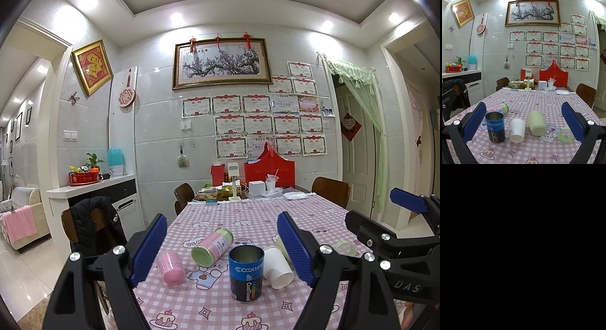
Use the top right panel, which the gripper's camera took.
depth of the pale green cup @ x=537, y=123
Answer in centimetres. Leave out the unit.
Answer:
34.1
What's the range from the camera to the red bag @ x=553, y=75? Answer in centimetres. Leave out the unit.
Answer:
124.7
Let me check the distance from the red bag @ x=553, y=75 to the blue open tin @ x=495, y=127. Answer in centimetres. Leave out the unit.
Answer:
111.9
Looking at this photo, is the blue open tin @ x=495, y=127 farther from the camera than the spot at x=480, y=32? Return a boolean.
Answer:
False
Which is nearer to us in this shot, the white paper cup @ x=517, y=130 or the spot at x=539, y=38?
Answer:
white paper cup @ x=517, y=130
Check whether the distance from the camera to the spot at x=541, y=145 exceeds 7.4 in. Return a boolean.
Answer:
True
